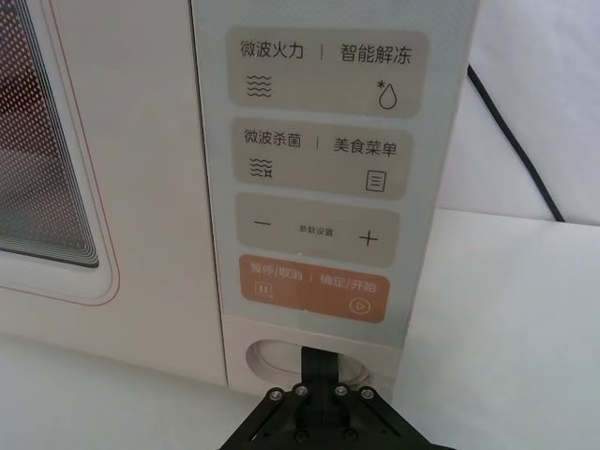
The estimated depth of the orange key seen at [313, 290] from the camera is 14.5 cm.
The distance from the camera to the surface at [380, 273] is 13.4 cm.
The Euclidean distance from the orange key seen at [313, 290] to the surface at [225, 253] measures 3.8 cm.
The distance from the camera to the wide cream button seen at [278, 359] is 18.0 cm.
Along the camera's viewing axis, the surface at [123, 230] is 15.6 cm out.
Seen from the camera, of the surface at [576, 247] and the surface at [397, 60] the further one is the surface at [576, 247].
